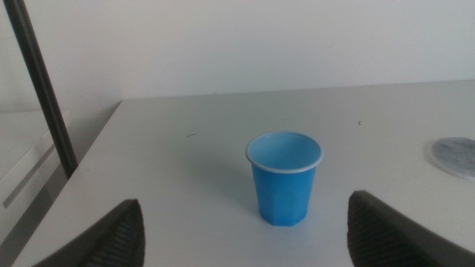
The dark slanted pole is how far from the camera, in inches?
16.0 inches.

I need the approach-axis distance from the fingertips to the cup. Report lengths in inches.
6.5 inches.

